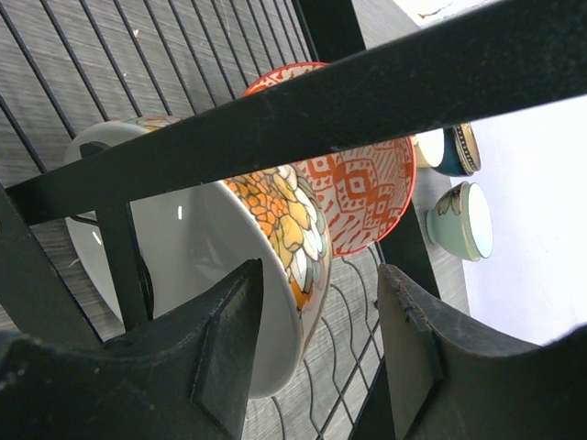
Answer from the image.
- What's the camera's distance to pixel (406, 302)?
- 0.097 meters
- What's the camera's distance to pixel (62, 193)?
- 0.100 meters
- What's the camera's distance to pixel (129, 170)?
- 0.083 meters
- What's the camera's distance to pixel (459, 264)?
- 0.719 meters
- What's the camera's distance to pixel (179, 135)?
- 0.072 meters
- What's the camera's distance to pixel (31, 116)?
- 0.175 meters
